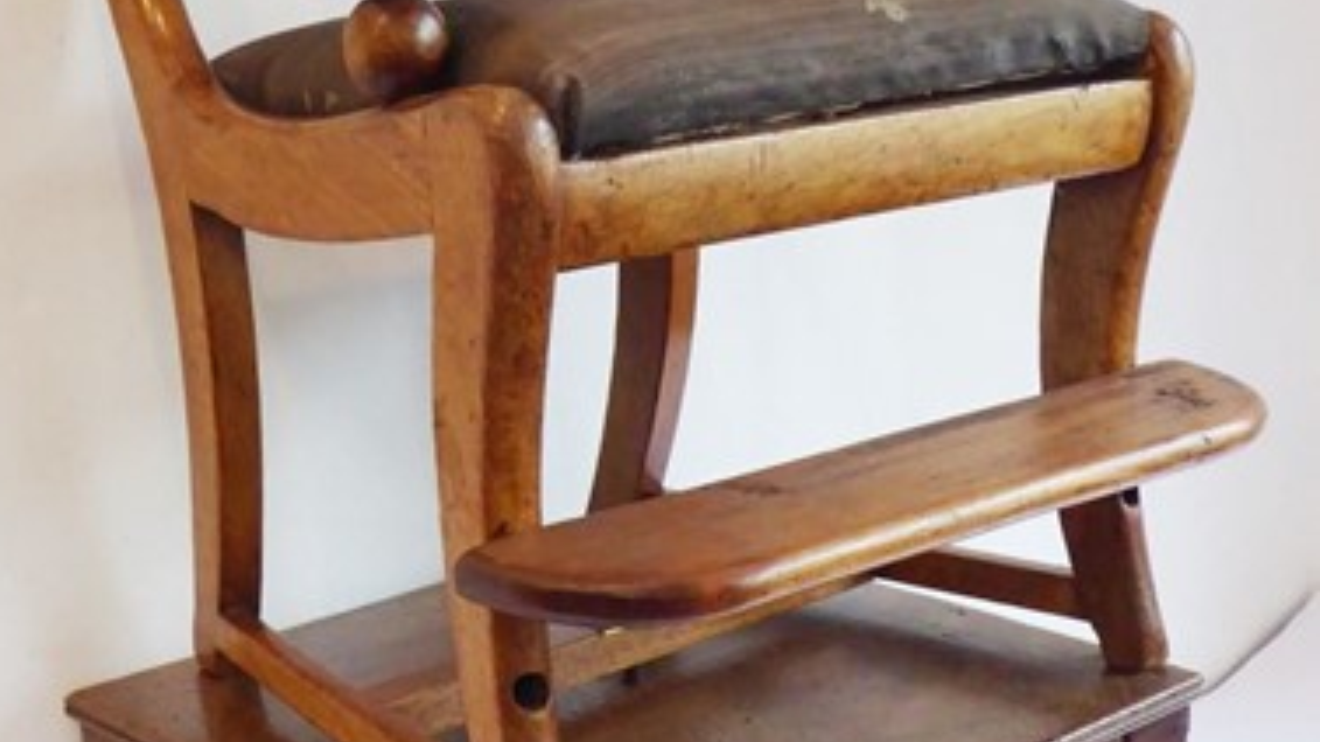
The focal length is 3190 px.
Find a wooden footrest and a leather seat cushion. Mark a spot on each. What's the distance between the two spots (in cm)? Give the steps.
Wooden footrest: at (863, 502), depth: about 124.5 cm
Leather seat cushion: at (737, 43), depth: about 126.7 cm
Gap across the image: about 18.8 cm
Depth gap = 126.7 - 124.5 = 2.2 cm
Total distance = sqrt(gap across the image^2 + depth gap^2) = sqrt(18.8^2 + 2.2^2) = 18.9 cm
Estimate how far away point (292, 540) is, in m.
1.662
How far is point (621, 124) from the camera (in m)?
1.231
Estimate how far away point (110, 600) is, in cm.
158.2
